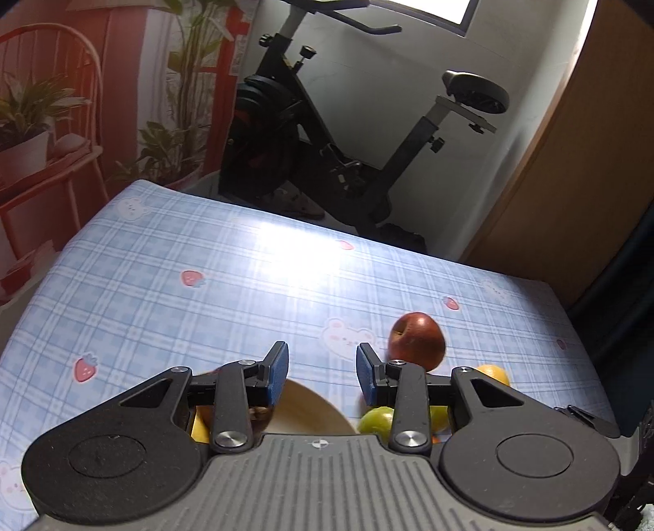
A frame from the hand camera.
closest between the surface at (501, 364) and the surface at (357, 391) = surface at (357, 391)
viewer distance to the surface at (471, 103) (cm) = 66.6
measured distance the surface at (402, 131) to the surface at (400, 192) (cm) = 25.1
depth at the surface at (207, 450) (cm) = 5.6
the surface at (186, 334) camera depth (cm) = 26.5
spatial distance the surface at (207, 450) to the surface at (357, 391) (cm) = 23.5
